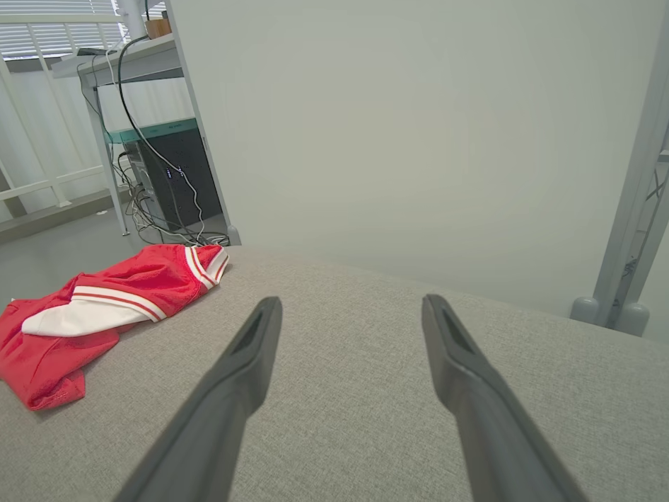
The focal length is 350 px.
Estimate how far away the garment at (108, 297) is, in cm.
39.7
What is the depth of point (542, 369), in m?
0.296
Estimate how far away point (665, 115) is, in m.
0.443
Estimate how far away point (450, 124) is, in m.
0.604
